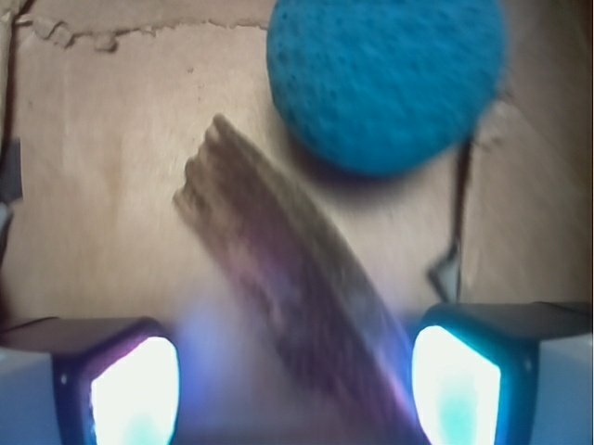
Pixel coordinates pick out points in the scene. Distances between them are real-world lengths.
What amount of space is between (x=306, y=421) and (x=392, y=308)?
31 millimetres

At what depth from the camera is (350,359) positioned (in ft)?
0.22

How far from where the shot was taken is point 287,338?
0.219 ft

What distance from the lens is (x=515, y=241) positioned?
73 mm

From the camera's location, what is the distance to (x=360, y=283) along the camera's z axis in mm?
68

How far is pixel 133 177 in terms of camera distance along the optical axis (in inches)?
2.61

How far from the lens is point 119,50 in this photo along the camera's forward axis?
0.07 meters

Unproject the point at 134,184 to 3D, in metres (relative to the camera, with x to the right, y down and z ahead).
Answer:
(-0.032, -0.009, 0.066)

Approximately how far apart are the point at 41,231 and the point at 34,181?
11 mm

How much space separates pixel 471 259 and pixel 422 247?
0.01 m

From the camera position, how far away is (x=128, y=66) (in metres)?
0.07

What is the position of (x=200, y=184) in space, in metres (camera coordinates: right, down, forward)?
(-0.018, -0.010, 0.068)

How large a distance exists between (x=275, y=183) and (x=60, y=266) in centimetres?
4.9

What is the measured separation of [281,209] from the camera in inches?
2.66

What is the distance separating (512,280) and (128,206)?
0.09 meters

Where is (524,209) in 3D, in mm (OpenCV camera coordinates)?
(62, -5, 74)

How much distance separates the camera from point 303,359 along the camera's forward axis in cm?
6.7
